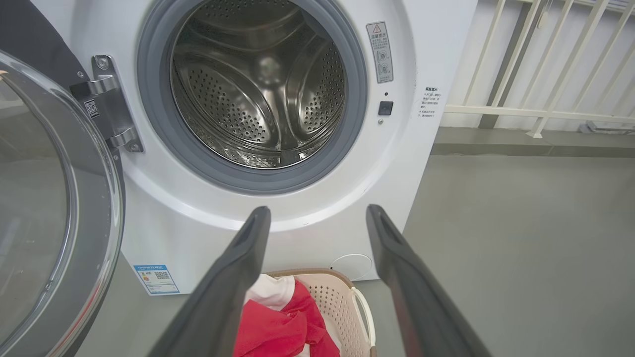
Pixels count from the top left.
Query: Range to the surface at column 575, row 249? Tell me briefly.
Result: Around 820 mm.
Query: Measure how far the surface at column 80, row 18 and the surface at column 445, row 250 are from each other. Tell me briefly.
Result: Estimated: 969 mm.
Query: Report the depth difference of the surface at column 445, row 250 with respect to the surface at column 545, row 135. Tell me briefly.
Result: Roughly -765 mm.
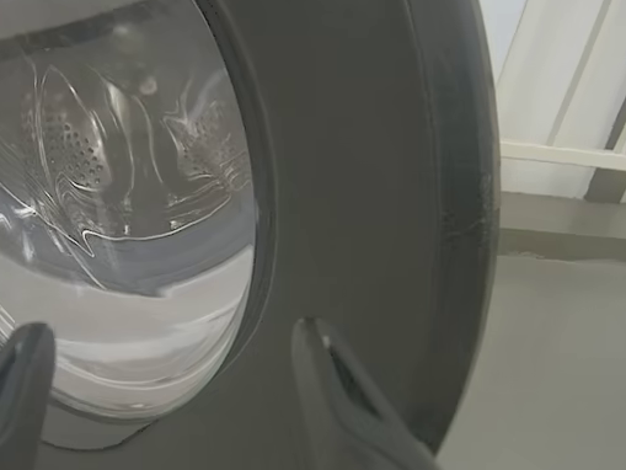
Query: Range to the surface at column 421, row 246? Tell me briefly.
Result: Around 202 mm.
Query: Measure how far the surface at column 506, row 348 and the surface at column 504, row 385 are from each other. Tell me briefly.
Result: Estimated: 123 mm.
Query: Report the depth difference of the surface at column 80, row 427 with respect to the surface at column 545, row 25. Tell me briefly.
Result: Roughly -1259 mm.
